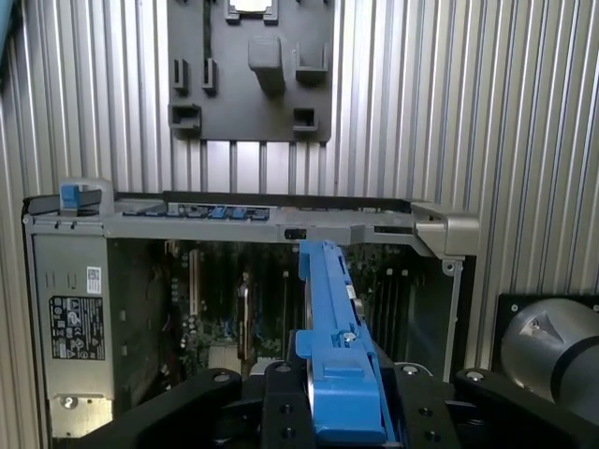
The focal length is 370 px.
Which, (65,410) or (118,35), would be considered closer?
(65,410)

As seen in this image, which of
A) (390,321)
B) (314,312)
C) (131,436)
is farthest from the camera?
(390,321)

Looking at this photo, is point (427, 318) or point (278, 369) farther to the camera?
point (427, 318)

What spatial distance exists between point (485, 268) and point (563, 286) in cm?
12.1

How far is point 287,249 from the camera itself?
491 millimetres

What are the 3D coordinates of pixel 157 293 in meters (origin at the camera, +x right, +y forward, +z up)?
(-0.182, 0.474, -0.081)

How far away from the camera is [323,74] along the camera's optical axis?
1.495 ft

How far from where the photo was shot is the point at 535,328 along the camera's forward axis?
19.85 inches

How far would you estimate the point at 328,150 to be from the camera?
19.35 inches

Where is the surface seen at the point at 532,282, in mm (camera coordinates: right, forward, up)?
(335, 529, -75)

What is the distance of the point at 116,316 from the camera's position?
36.2 centimetres

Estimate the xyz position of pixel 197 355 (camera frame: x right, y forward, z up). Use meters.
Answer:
(-0.143, 0.516, -0.176)

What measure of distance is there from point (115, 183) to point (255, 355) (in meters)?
0.299

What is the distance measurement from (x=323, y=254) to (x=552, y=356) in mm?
415

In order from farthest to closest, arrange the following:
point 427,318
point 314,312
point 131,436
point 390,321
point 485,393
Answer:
point 390,321 > point 427,318 > point 314,312 > point 485,393 > point 131,436

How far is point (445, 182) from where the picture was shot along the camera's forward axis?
1.642 feet

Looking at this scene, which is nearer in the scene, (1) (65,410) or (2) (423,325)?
(1) (65,410)

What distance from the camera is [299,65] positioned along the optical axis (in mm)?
462

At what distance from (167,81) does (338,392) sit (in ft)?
1.558

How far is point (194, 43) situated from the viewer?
45.6 cm

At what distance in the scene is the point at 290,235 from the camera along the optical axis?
33.8 cm

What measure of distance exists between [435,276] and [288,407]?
1.140 feet

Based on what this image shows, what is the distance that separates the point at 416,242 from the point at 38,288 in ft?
1.178
